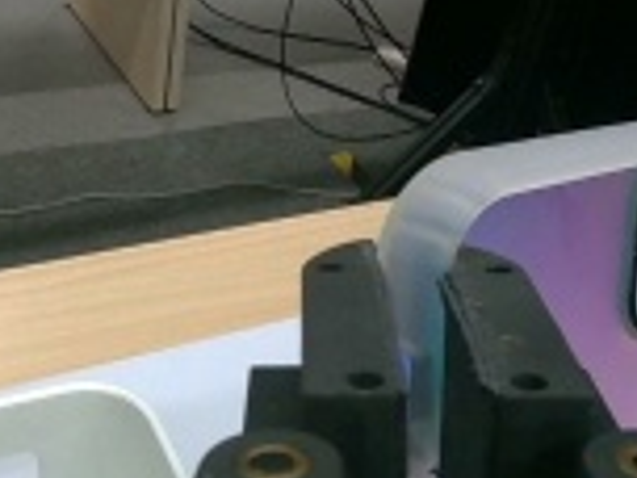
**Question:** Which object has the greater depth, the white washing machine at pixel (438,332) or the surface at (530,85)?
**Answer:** I can't answer that: there isn't a white washing machine in the photo.

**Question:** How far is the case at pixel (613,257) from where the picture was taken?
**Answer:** Somewhere near 17.1cm.

